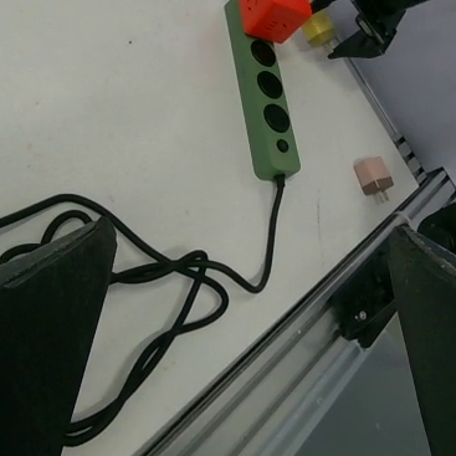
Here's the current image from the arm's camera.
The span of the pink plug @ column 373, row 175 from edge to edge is 4.3 centimeters.
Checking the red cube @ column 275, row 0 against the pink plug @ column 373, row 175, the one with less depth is the red cube.
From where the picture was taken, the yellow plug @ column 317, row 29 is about 67.3 centimeters away.
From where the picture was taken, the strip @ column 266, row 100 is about 56.3 centimeters away.
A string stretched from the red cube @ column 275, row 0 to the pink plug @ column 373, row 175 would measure 25.8 centimeters.
